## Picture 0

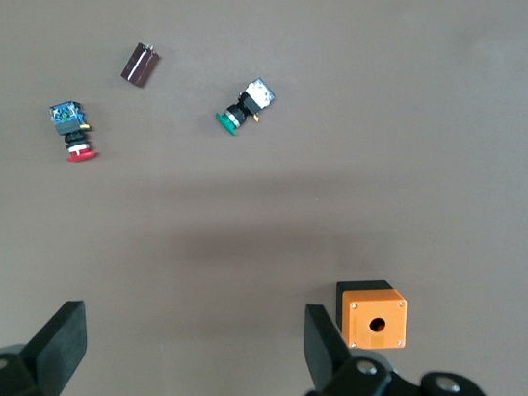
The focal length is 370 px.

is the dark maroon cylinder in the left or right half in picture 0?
left

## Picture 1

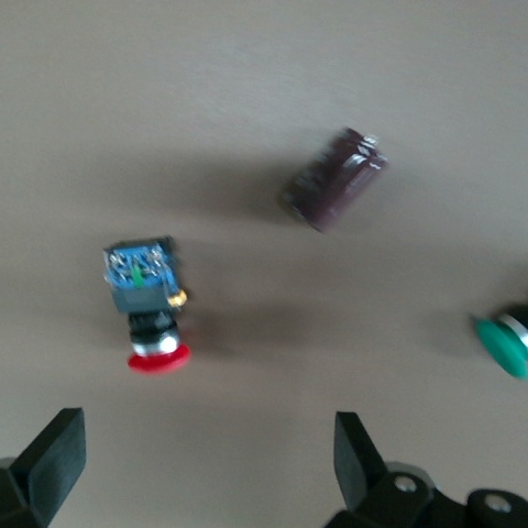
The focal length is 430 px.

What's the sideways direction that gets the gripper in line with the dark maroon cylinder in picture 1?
right

